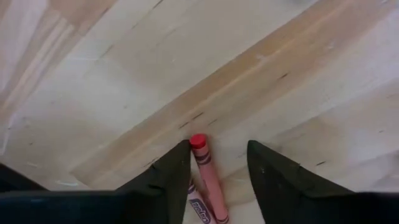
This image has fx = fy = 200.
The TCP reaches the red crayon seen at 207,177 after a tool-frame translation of 0.006 m to the left, 0.016 m down and 0.004 m back.
